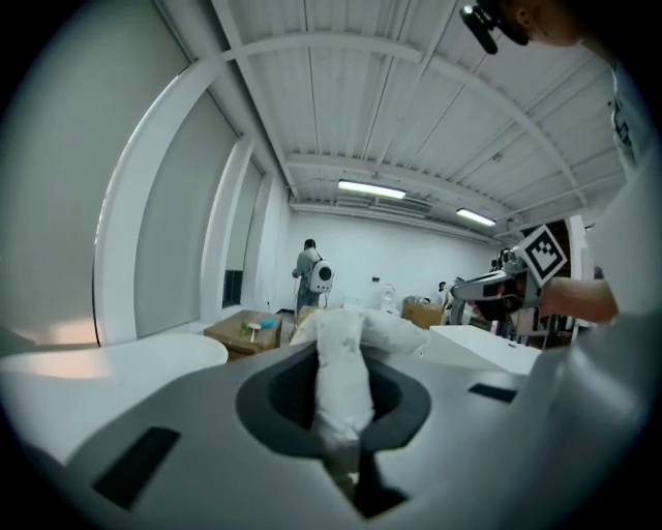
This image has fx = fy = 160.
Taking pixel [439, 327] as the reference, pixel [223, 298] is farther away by 0.32m.
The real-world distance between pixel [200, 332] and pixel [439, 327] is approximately 2.37m.
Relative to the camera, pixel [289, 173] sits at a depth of 2.22m.
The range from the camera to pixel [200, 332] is 1.01m.
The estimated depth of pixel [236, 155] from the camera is 1.28m.
